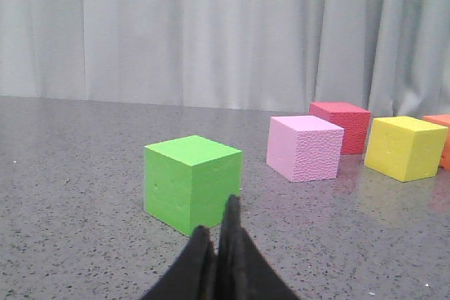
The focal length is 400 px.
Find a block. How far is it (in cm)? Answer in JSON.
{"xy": [193, 172], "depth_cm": 30.3}
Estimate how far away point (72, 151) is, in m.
0.498
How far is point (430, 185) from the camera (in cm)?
46.4
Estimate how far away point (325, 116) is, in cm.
53.6
